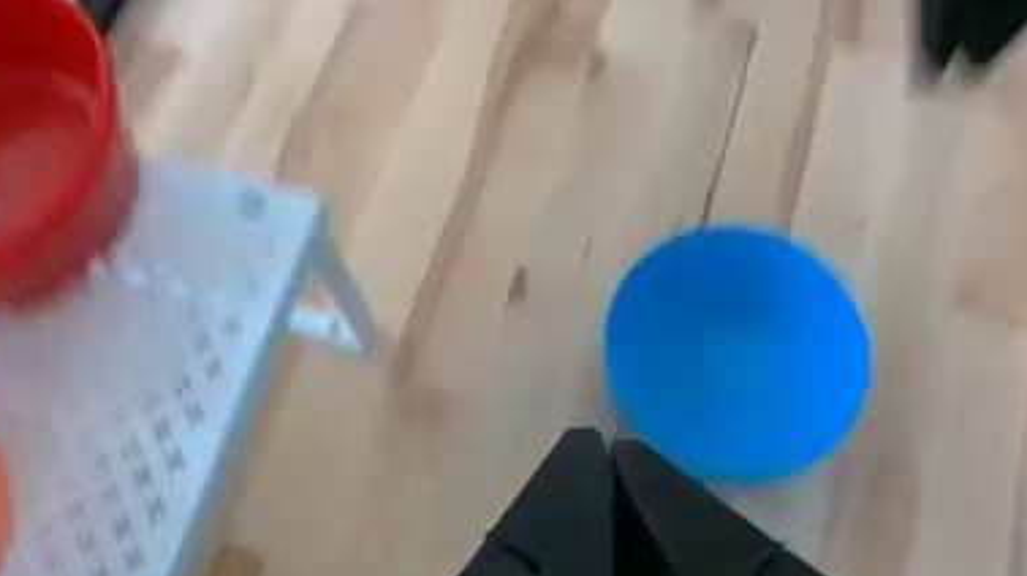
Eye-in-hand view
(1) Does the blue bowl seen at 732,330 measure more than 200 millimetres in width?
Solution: No
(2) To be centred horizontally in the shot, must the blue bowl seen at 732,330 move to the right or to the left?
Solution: left
